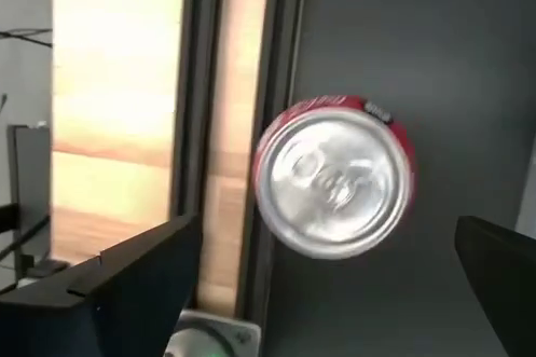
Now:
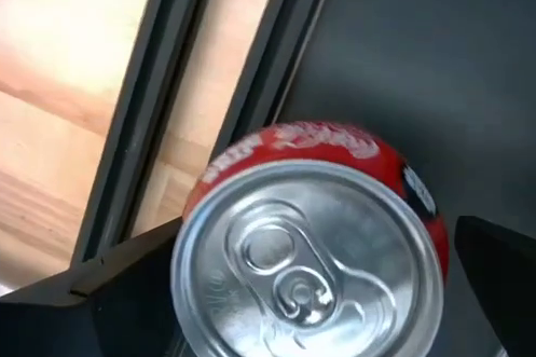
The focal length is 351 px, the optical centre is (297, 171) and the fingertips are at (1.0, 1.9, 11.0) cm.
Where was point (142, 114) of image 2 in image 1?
[193, 140]
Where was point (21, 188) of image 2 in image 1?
[112, 224]
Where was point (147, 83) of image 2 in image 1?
[191, 117]
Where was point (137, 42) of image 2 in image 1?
[178, 91]
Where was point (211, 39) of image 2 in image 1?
[228, 72]
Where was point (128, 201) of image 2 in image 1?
[196, 210]
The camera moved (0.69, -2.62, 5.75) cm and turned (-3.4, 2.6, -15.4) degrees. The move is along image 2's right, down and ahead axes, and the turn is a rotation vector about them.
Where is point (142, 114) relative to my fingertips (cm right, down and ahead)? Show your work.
Same point in image 1: (193, 140)
Lens distortion: small
Without the rotation = (193, 140) rotated by (3.4, -2.6, 15.4) degrees = (190, 89)
Disparity in x = 190 − 142 = 48 px
Pixels from centre = 190 − 297 = -107 px
Depth = (focal length × move right − pixels from centre × move ahead) ÷ disparity = (351 × 0.69 − (-107) × 5.75) ÷ 48 = (242.19 − (-615.25)) ÷ 48 = 857.44 ÷ 48 = 17.9 cm
Right of the camera = (x − centre x) × depth ÷ focal length = (142 − 297) × 17.9 ÷ 351 = -7.9 cm
Down from the camera = (y − centre y) × depth ÷ focal length = (114 − 171) × 17.9 ÷ 351 = -2.9 cm
From the fingertips = (right, down, depth) − fingertips = (-7.9, -2.9, 17.9) − (1.0, 1.9, 11.0) = (-8.9, -4.8, 6.9) cm
Would the fingertips close on that exact spot? no
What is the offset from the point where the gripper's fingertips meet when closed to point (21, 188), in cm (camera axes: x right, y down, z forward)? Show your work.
Same point in image 1: (112, 224)
Lens distortion: small
Without the rotation = (112, 224) rotated by (3.4, -2.6, 15.4) degrees = (87, 150)
Disparity in x = 87 − 21 = 66 px
Pixels from centre = 87 − 297 = -210 px
Depth = (focal length × move right − pixels from centre × move ahead) ÷ disparity = (351 × 0.69 − (-210) × 5.75) ÷ 66 = (242.19 − (-1207.5)) ÷ 66 = 1449.69 ÷ 66 = 22.0 cm
Right of the camera ≈ -17.6 cm
Down from the camera ≈ 1.1 cm
From the fingertips = (right, down, depth) − fingertips = (-17.6, 1.1, 22.0) − (1.0, 1.9, 11.0) = (-18.6, -0.8, 11.0) cm
Would the fingertips close on that exact spot? no
